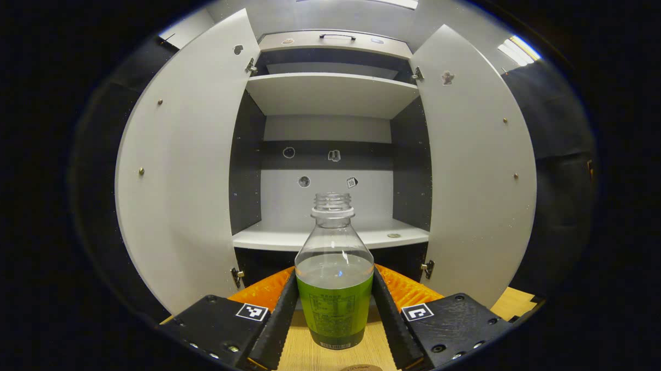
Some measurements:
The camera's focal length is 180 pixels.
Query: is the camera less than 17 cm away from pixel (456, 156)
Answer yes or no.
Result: No
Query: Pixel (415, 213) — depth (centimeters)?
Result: 46.0 cm
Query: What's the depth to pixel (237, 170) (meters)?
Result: 0.400 m
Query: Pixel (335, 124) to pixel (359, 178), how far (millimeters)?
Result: 246 mm
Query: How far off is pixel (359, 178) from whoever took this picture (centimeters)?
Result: 62.8 cm
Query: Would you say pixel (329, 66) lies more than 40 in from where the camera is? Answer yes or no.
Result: No
